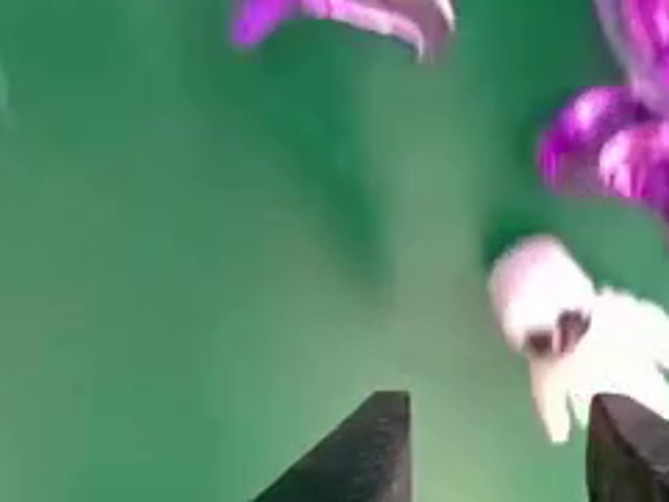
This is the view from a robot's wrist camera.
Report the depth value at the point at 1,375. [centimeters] about 12.2 cm
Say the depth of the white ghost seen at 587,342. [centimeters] about 11.2 cm
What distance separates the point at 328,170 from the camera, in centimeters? about 10.5 cm
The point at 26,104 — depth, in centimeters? about 10.0 cm
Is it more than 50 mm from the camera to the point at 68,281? yes
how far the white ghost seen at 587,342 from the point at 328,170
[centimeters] about 3.9 cm
